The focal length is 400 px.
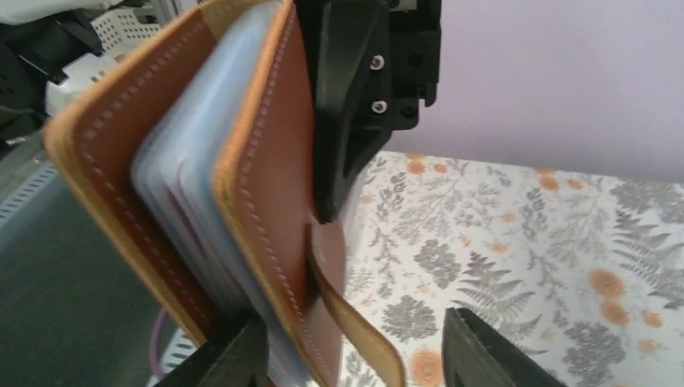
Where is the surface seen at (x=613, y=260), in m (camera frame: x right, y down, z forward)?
(0.349, 0.086, 0.503)

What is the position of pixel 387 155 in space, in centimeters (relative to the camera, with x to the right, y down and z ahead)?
(7.6, -6.3, 67.0)

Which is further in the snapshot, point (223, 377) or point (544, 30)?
point (544, 30)

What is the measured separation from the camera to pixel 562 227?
1.791ft

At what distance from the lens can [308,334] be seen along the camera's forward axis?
0.096m

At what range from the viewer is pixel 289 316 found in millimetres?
84

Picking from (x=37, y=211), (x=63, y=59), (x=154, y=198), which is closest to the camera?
(x=154, y=198)

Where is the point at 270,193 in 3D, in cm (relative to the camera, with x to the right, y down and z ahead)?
(-1.4, 0.0, 7.8)

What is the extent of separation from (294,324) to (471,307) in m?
0.432

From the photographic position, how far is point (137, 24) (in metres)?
0.888

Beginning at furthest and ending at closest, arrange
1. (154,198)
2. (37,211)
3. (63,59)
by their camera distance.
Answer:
(37,211)
(63,59)
(154,198)

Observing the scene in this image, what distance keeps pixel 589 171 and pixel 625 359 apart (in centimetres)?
34.0

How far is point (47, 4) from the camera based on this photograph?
0.969 ft

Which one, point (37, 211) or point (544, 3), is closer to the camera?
point (544, 3)

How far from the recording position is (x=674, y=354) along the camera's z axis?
419 mm

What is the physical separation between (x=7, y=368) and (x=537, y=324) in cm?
59.2

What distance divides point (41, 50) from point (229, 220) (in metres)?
0.388

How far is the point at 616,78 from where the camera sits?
0.542m

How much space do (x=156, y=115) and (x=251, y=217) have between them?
2.9 centimetres

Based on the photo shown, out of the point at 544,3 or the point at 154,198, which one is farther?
the point at 544,3

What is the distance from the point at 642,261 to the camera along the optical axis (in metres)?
0.501

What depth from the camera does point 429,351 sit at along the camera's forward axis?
43.8 centimetres

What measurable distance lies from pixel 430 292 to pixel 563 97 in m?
0.355
